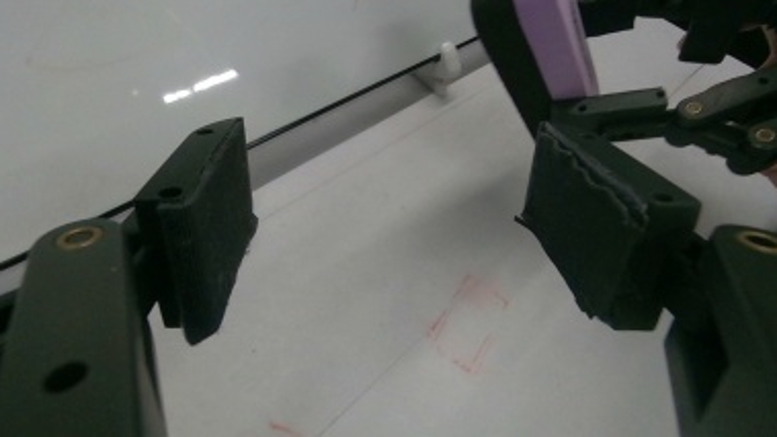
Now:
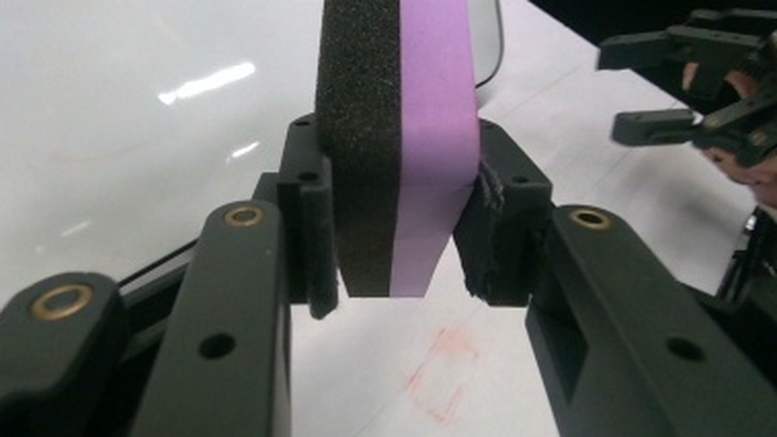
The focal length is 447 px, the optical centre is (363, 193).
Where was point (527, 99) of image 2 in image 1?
hidden
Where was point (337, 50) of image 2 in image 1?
moved
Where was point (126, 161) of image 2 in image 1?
[111, 72]
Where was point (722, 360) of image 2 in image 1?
on the gripper
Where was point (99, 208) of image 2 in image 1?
[82, 124]
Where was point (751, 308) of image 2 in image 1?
on the gripper
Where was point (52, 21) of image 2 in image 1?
out of view
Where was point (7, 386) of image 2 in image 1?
on the gripper
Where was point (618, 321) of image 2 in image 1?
on the gripper
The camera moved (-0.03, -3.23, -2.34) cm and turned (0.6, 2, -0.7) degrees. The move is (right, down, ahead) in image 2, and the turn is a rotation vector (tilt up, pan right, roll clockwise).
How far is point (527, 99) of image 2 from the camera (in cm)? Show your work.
Same point in image 1: hidden, so can't triangulate
Depth ≈ 40.8 cm
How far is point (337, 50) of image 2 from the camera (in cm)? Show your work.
Same point in image 1: it moved, so can't triangulate
Depth ≈ 9.4 cm
